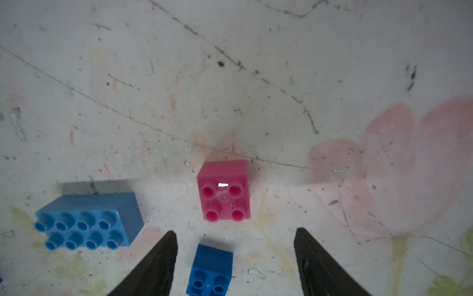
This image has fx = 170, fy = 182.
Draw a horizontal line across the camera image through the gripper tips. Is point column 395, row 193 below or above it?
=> above
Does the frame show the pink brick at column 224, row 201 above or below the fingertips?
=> above
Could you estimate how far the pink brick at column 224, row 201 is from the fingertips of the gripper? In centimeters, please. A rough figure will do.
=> around 2 centimeters
